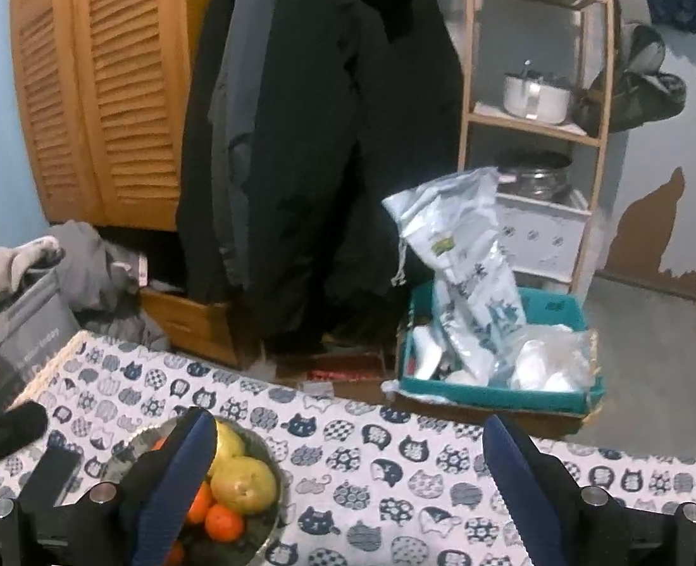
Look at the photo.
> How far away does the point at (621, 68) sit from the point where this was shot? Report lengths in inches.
22.7 inches
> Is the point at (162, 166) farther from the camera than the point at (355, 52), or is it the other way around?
the point at (162, 166)
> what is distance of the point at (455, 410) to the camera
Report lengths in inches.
23.4 inches
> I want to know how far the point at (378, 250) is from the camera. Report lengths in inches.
27.2 inches
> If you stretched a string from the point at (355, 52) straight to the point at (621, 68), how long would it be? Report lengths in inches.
22.0 inches
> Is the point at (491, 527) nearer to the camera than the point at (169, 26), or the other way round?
the point at (491, 527)
